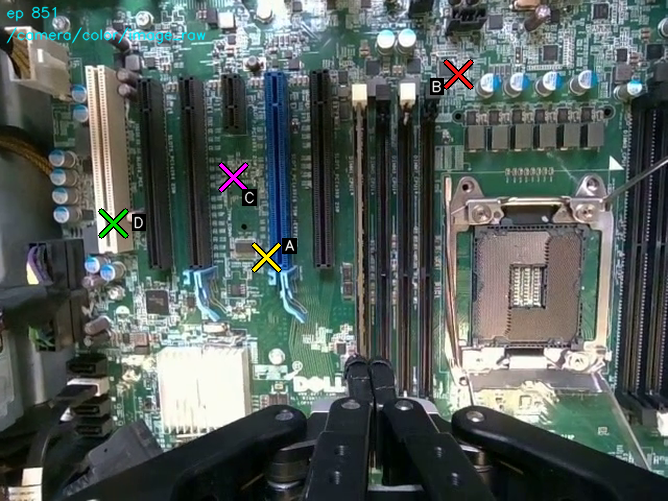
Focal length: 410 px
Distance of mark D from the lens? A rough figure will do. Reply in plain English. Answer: The depth of mark D is 192 millimetres.
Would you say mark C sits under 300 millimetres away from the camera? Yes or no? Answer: yes
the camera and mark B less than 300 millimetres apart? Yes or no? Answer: yes
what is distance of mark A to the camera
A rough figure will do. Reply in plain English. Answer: The z-distance from the camera to mark A is 203 millimetres.
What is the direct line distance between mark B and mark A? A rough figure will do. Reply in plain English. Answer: From mark B to mark A it is 124 millimetres.
